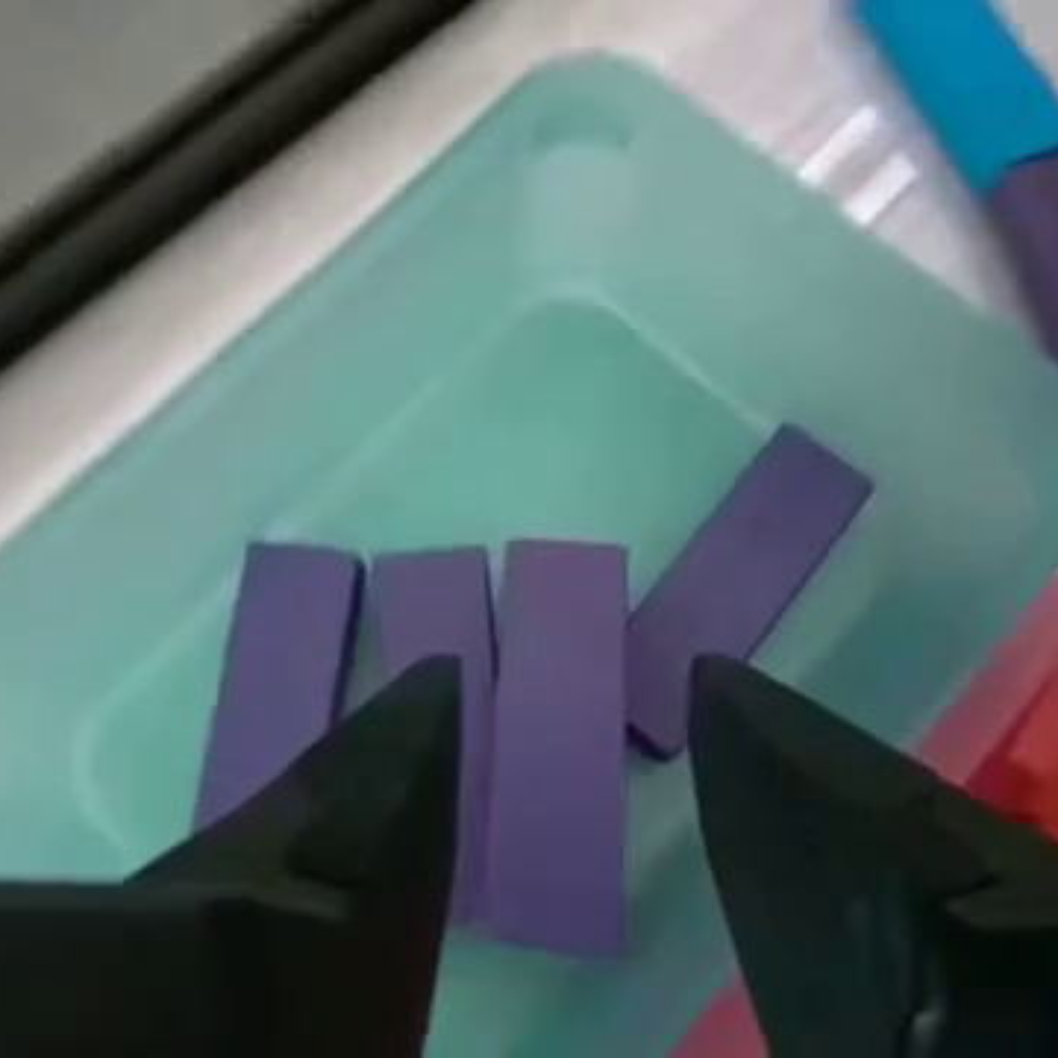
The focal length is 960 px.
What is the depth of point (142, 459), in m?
0.16
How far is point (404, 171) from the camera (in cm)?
25.1
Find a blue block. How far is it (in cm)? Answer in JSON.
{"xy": [997, 116], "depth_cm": 23.6}
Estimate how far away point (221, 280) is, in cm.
24.2
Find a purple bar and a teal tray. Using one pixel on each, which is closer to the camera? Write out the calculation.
Purple bar: at (709, 612), depth ≈ 20.0 cm
Teal tray: at (606, 304), depth ≈ 23.5 cm
Depths: 20.0 < 23.5
Closer to the camera: purple bar
